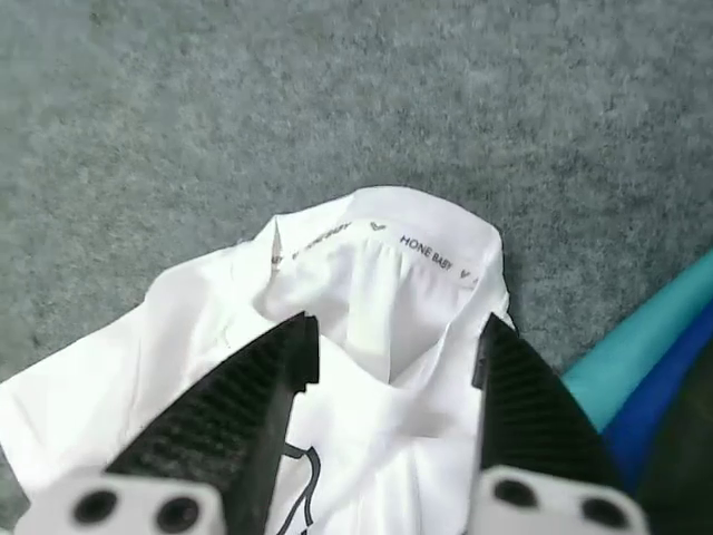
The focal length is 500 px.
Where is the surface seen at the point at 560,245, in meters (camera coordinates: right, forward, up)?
(0.094, 0.227, 0.007)

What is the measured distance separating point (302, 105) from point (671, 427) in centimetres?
19.9

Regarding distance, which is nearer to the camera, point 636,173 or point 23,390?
point 636,173

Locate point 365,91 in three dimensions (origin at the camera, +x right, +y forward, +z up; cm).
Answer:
(0.8, 24.3, 8.1)

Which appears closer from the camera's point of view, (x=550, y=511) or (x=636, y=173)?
(x=550, y=511)

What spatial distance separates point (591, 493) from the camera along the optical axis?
0.076 meters

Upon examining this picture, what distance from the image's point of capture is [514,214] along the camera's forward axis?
230 mm

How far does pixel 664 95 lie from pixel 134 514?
253 millimetres

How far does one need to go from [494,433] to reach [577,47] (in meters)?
0.205

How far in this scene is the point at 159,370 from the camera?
23.9 centimetres

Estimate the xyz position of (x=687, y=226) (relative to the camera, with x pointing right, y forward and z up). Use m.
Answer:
(0.146, 0.220, 0.015)

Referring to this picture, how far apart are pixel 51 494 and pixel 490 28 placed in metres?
0.242

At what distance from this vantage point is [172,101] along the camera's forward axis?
9.98 inches

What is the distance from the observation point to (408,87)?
0.240 metres

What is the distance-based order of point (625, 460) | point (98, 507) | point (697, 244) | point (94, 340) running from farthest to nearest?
point (94, 340) → point (697, 244) → point (625, 460) → point (98, 507)

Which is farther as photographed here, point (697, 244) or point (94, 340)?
point (94, 340)

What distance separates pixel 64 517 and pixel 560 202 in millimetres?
216

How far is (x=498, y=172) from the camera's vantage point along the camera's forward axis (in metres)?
0.233

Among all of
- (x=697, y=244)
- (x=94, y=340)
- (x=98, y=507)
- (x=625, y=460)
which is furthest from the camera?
(x=94, y=340)

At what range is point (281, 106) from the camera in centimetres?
24.7

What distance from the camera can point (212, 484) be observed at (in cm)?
7.9

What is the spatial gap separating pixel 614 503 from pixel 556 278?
0.536 feet

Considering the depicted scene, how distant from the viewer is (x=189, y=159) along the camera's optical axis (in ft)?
0.821
